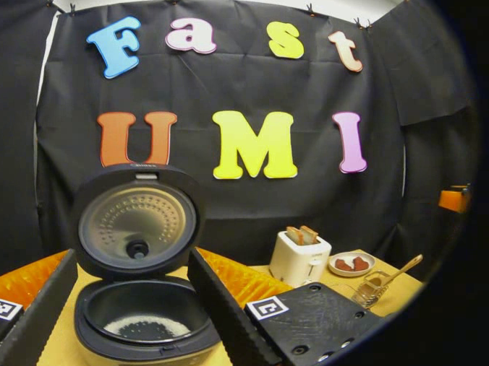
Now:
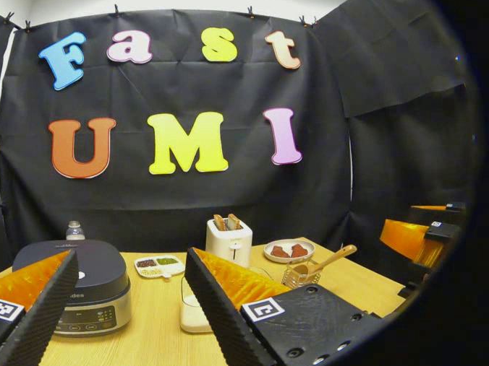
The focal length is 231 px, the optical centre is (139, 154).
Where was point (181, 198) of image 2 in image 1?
[247, 207]
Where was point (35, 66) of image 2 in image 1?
[82, 51]
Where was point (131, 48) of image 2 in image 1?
[192, 36]
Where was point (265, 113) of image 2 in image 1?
[334, 117]
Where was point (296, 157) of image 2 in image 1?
[362, 165]
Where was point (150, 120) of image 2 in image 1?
[216, 117]
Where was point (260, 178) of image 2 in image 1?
[328, 187]
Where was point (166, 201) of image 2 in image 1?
[230, 210]
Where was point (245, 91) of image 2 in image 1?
[313, 91]
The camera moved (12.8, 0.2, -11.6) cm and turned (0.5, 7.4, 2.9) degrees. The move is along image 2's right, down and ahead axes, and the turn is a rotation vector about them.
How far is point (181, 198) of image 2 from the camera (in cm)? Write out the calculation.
Same point in image 1: (247, 207)
Lens distortion: too large to triangulate
Depth ≈ 91.3 cm
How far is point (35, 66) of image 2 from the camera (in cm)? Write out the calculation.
Same point in image 1: (82, 51)
Lens distortion: too large to triangulate
Depth ≈ 102.8 cm
